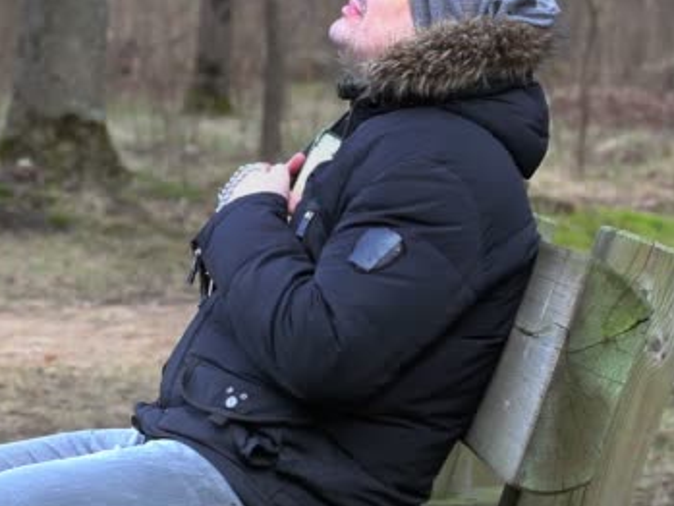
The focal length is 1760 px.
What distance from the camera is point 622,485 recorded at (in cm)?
289

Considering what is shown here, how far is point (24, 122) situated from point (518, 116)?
954 centimetres

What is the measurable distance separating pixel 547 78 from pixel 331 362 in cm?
1775

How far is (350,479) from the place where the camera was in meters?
2.72

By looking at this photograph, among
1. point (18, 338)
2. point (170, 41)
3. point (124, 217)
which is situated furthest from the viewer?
point (170, 41)

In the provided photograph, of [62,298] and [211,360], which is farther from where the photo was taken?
[62,298]

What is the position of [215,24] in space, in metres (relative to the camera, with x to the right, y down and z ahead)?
(-1.22, -2.30, 17.64)

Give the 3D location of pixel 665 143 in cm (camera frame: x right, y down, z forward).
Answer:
(301, -100, 1618)

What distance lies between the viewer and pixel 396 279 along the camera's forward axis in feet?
8.59

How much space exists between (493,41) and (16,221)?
8124mm

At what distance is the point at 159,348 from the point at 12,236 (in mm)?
2697

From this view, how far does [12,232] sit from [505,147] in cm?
792

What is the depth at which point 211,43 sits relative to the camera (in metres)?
17.5

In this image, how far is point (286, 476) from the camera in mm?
2724

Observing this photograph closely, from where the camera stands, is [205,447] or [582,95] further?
[582,95]

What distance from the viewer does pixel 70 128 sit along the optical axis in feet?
39.2

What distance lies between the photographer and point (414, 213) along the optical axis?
2.64 metres

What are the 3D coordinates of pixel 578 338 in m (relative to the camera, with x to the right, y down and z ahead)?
(0.37, 0.13, 2.68)

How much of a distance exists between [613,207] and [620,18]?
9282 millimetres

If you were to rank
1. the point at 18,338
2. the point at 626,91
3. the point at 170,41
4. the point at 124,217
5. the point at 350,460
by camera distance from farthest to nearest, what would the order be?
the point at 626,91
the point at 170,41
the point at 124,217
the point at 18,338
the point at 350,460

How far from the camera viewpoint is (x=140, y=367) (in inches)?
293

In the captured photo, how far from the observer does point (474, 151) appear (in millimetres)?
2722

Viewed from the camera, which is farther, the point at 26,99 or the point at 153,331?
the point at 26,99
